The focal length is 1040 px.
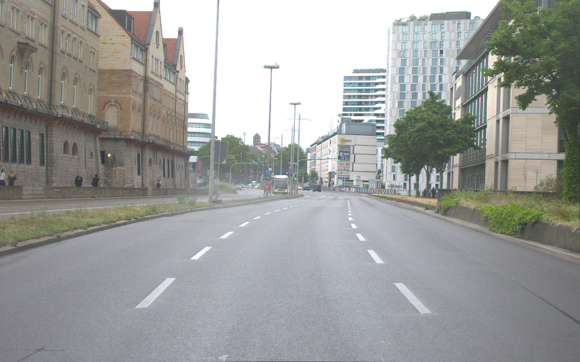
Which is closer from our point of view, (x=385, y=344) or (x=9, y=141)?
(x=385, y=344)

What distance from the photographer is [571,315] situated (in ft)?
36.0

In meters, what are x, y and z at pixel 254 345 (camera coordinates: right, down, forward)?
(-0.29, 1.44, 8.89)

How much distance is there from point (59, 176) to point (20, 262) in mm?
62681

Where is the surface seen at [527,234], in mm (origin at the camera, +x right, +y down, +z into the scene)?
(5413, 1288, 23382)

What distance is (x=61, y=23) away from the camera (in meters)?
77.8

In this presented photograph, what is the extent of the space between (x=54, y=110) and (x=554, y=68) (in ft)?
164

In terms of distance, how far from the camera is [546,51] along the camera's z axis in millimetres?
35439

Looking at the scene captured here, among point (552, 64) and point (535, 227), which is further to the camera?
point (552, 64)

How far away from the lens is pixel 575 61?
116 feet

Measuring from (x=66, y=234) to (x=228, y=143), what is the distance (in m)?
38.0

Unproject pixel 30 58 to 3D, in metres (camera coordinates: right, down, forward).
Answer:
(-17.64, -8.06, 70.94)

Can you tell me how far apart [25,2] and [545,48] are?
43.8 m

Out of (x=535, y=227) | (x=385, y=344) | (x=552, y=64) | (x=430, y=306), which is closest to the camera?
(x=385, y=344)

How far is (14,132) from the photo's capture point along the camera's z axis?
67.7m

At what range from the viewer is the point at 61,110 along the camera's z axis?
7768 cm

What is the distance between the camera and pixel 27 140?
70.4 metres

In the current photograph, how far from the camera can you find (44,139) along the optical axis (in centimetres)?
7443

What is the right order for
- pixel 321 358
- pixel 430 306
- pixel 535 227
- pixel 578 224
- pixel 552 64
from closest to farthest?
pixel 321 358 → pixel 430 306 → pixel 578 224 → pixel 535 227 → pixel 552 64

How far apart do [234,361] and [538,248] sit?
542 inches

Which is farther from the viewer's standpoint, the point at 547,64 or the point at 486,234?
the point at 547,64

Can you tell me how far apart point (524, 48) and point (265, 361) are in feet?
96.3

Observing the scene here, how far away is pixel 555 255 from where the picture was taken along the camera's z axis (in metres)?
19.1
